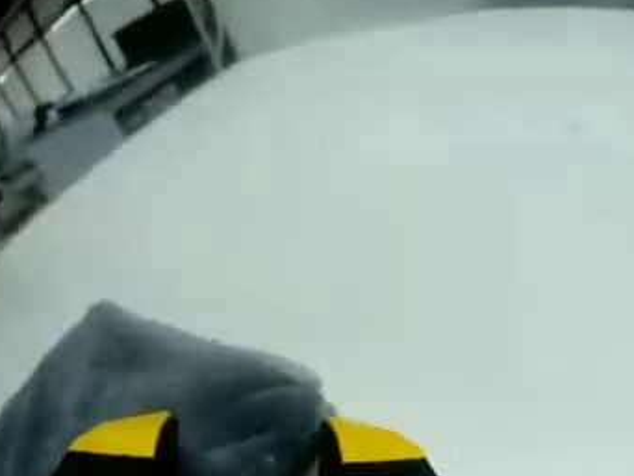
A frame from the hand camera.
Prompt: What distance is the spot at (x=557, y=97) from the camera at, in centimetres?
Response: The camera is 31.9 centimetres from the spot at (x=557, y=97).

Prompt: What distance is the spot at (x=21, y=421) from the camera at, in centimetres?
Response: The camera is 15.4 centimetres from the spot at (x=21, y=421).

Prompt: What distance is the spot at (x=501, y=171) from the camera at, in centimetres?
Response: The camera is 25.7 centimetres from the spot at (x=501, y=171).

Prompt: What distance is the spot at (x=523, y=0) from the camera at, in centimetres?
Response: The camera is 166.6 centimetres from the spot at (x=523, y=0).

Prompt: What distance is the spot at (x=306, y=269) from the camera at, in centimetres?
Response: The camera is 23.8 centimetres from the spot at (x=306, y=269).

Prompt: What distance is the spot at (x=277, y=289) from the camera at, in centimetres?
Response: The camera is 23.0 centimetres from the spot at (x=277, y=289).

